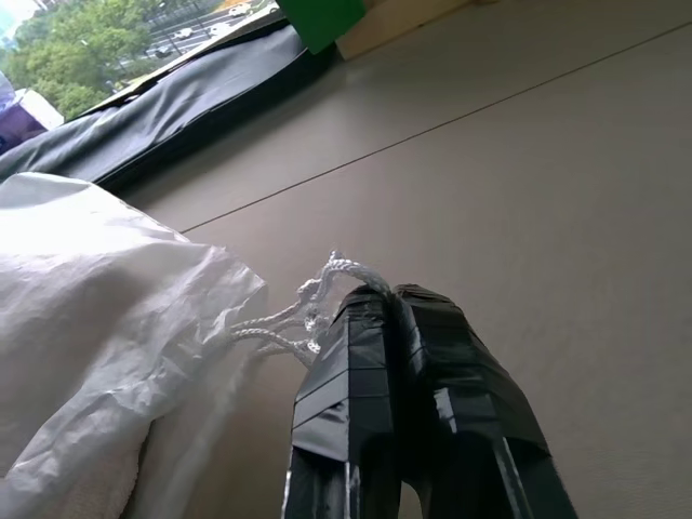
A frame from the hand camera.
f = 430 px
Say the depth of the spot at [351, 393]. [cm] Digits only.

6.1

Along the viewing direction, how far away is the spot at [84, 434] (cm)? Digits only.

10.6

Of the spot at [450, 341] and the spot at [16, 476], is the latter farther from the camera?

yes

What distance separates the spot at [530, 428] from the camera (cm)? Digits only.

6.0

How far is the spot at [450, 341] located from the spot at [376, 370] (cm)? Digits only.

1.3

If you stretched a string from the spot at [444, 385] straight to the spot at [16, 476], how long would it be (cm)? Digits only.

10.5

